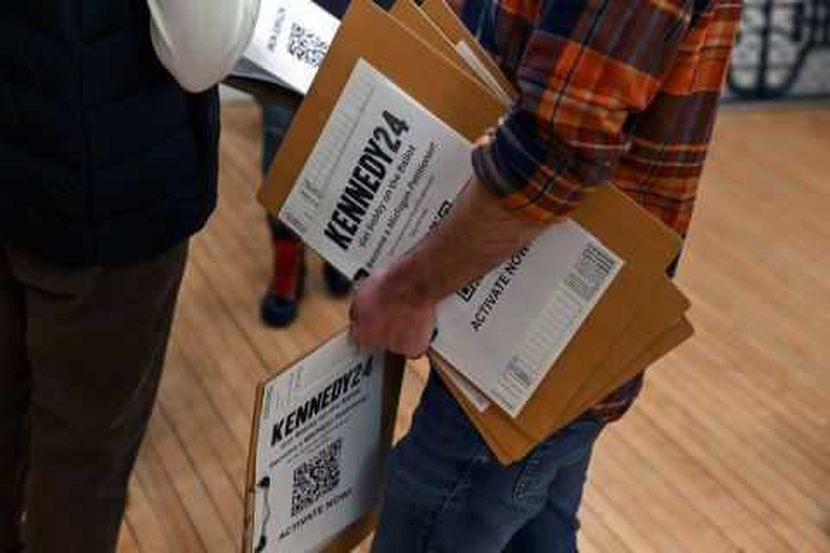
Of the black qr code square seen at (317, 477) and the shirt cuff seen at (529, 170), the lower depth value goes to the shirt cuff.
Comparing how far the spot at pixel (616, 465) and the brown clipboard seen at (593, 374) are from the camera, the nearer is the brown clipboard seen at (593, 374).
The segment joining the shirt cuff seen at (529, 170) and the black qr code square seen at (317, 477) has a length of 0.63 metres.
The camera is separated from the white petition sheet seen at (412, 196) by 1.91 metres.
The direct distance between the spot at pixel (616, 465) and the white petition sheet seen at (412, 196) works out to 1.21 metres.
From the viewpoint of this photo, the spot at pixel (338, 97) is 1.92 metres away.
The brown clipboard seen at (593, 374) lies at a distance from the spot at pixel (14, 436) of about 0.88 metres.
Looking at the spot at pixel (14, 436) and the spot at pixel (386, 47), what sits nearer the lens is the spot at pixel (386, 47).
